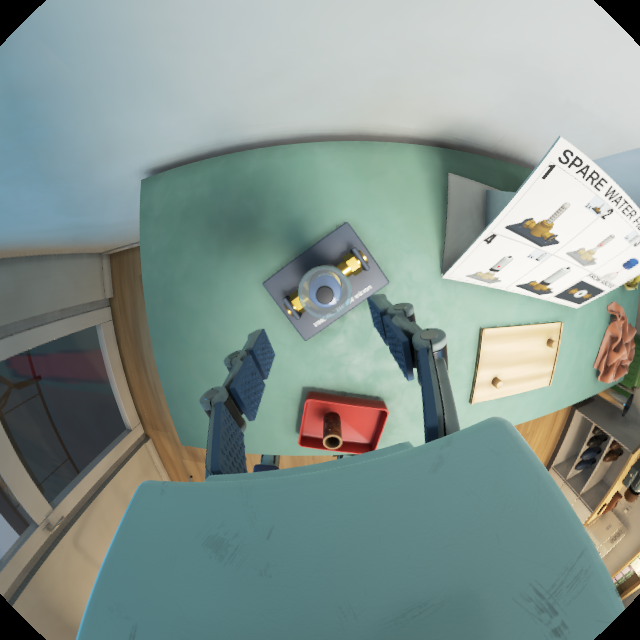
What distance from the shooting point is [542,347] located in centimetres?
41.1

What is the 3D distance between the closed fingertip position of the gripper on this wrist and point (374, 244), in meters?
0.27

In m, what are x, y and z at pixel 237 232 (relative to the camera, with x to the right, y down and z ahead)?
(-0.138, -0.146, 0.392)

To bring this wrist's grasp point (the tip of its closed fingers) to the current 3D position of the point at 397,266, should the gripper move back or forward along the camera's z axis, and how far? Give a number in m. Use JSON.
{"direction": "forward", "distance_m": 0.227}

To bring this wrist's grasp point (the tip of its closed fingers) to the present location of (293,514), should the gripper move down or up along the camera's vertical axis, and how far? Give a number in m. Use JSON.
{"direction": "down", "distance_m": 0.021}

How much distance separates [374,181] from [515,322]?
388 millimetres

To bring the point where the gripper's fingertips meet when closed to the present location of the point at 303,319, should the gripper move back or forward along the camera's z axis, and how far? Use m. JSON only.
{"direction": "forward", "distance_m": 0.240}

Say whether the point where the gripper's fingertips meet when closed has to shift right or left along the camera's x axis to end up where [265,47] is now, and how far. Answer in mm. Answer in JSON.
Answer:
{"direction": "left", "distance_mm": 54}

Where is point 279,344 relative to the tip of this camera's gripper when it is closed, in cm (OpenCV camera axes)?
(-6.9, 3.0, 26.1)

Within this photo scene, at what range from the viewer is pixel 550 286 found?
1.116ft

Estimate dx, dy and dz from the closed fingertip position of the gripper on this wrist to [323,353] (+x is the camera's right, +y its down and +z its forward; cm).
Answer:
(0.6, 4.5, 26.2)

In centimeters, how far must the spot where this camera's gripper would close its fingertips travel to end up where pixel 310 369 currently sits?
28.0

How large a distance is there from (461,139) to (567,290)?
36.0cm

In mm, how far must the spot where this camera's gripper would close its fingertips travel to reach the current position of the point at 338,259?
245

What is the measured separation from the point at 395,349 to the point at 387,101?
34.0 centimetres

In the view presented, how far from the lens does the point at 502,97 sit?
0.18m

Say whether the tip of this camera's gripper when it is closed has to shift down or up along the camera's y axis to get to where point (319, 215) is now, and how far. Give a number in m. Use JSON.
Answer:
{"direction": "up", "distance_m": 0.180}

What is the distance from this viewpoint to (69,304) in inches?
33.66

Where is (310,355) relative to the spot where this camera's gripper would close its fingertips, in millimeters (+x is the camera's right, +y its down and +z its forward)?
(-16, 49, 263)

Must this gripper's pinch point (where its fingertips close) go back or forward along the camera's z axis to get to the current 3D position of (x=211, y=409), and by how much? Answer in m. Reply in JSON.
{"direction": "back", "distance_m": 0.065}
